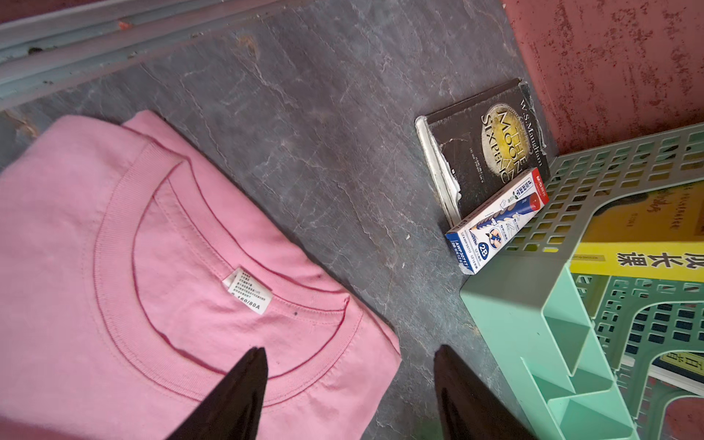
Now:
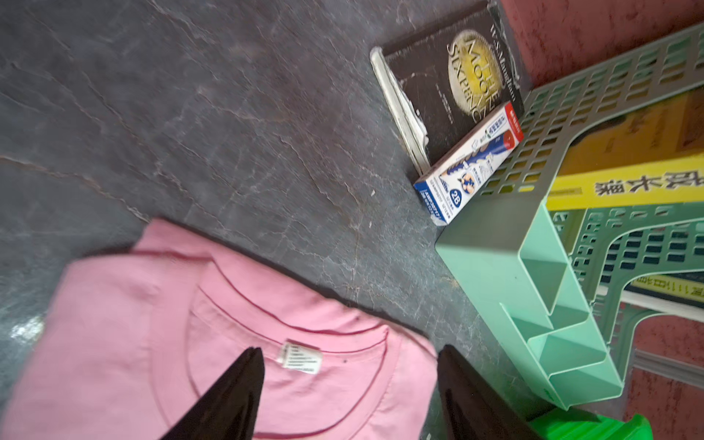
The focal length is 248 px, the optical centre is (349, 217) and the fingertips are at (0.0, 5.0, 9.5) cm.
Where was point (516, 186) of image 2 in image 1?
[541, 246]
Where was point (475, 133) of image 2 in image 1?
[503, 193]
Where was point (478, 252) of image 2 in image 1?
[502, 304]
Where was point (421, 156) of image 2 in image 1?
[453, 208]
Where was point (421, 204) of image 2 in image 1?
[450, 252]
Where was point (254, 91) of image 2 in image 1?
[322, 145]
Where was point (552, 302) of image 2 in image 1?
[574, 364]
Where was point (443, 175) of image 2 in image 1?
[472, 229]
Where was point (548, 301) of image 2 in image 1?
[570, 362]
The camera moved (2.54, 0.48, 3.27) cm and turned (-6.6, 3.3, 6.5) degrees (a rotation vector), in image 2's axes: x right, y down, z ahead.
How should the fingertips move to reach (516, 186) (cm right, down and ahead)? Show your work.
In image 1: (541, 246)
Lens distortion: small, but non-square pixels can throw off triangulation
Depth by eye: about 26.8 cm
Right of the camera: about 18.2 cm
Down from the camera: about -3.2 cm
From the fingertips = (right, down, depth) - fingertips = (18.2, -3.2, 26.8) - (0.0, 5.0, 9.5) = (18.2, -8.2, 17.3) cm
If I closed now, would that point be between the fingertips? no
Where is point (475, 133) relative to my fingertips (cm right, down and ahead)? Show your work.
In image 1: (503, 193)
Lens distortion: small, but non-square pixels can throw off triangulation
Depth by eye: about 26.9 cm
Right of the camera: about 13.7 cm
Down from the camera: about -8.6 cm
From the fingertips = (right, down, depth) - fingertips = (13.7, -8.6, 26.9) - (0.0, 5.0, 9.5) = (13.7, -13.6, 17.4) cm
If I closed now, would that point be between the fingertips? no
